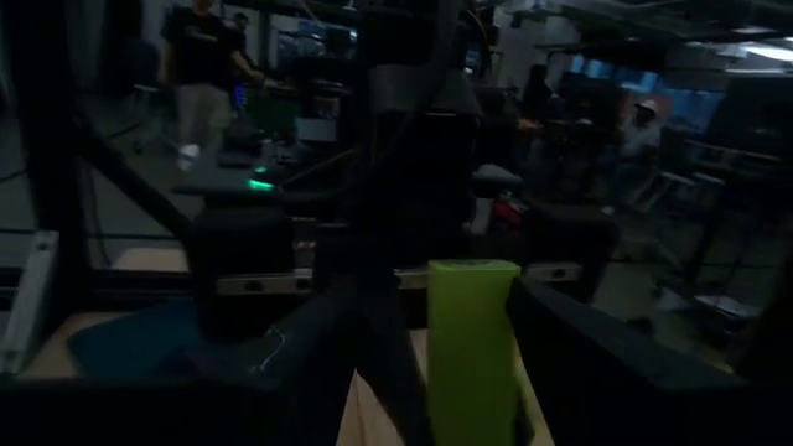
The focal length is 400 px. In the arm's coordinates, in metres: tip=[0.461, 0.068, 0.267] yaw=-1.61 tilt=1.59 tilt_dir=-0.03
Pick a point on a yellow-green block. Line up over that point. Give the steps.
Yellow-green block: at (472, 351)
Going straight down, the gripper lands at: (422, 386)
Error right in the image ≈ 0.010 m
Error up in the image ≈ -0.008 m (measured parallel to the ground, though from here the point appears above the landing spot)
Image right, in the arm's axes = (cos(yaw), sin(yaw)) = (cos(-1.61), sin(-1.61)) = (-0.039, -0.999)
Image up, in the arm's axes = (-sin(yaw), cos(yaw)) = (0.999, -0.039)
Move = error right * image right + error up * image up = 0.010 * (-0.039, -0.999) + (-0.008) * (0.999, -0.039) = (-0.008, -0.010) m
Target = tip + move = (0.461, 0.068) + (-0.008, -0.010) = (0.453, 0.058) m
Length of the move = sqrt((-0.008)^2 + (-0.010)^2) = 0.013 m
Lined up before the move (within 0.02 m)? 0.013 < 0.02, so yes
